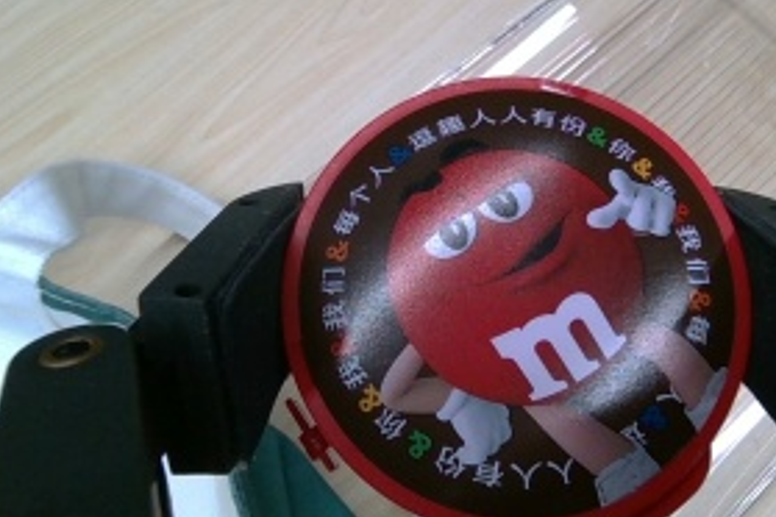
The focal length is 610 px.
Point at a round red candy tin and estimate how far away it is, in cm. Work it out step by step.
Position in the image: (518, 293)
Edge pixels: (285, 308), (746, 308)
Span in the image = 746 - 285 = 461 px
Real span: about 5.7 cm
Depth = focal length * real span / span in the image = 610 * 5.7 / 461 = 7.5 cm
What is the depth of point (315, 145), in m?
0.282
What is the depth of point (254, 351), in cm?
7.5
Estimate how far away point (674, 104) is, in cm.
28.9
